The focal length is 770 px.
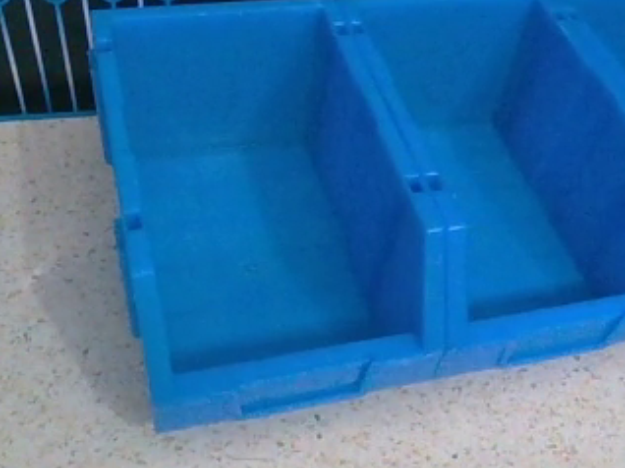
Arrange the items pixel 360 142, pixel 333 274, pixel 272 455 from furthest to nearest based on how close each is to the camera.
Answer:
pixel 333 274 → pixel 360 142 → pixel 272 455

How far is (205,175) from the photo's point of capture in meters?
0.537

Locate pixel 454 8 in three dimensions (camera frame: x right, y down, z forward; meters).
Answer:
(0.097, -0.152, 0.528)

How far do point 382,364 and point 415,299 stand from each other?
3.7 centimetres

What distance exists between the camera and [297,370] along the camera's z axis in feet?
1.203

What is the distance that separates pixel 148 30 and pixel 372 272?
0.659ft

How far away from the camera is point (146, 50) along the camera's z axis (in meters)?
0.488

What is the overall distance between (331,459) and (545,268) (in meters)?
0.203

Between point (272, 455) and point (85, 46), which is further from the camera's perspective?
point (85, 46)

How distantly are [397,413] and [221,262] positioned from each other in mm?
147

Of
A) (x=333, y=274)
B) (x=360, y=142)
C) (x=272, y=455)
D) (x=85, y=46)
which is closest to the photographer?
(x=272, y=455)

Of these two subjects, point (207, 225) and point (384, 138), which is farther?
point (207, 225)

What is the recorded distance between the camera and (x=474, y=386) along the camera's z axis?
0.448 meters

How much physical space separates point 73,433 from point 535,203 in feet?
1.116

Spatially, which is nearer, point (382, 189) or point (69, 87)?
point (382, 189)

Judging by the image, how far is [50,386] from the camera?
42.3cm

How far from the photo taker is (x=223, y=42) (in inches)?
19.66

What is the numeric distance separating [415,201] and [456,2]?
8.17 inches

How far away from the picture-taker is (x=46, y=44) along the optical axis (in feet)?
1.803

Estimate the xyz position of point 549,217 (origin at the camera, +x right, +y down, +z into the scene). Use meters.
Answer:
(0.164, -0.011, 0.527)

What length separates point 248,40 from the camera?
1.654 feet

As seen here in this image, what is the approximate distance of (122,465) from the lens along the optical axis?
39.6 cm

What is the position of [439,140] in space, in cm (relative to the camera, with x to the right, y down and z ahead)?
(9.6, -7.0, 58.5)
